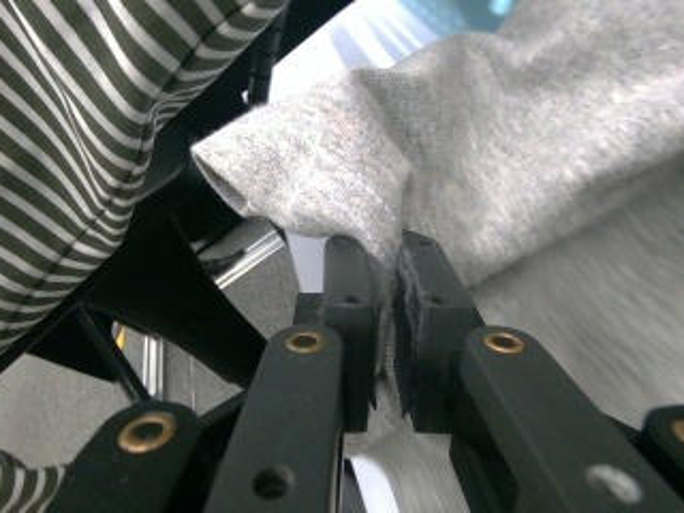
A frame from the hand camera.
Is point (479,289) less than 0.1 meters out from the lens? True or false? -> false
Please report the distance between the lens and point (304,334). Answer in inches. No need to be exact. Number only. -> 3
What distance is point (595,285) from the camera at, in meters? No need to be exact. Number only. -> 0.16
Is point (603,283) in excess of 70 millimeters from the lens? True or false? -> true
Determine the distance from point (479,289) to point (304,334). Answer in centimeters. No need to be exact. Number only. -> 12
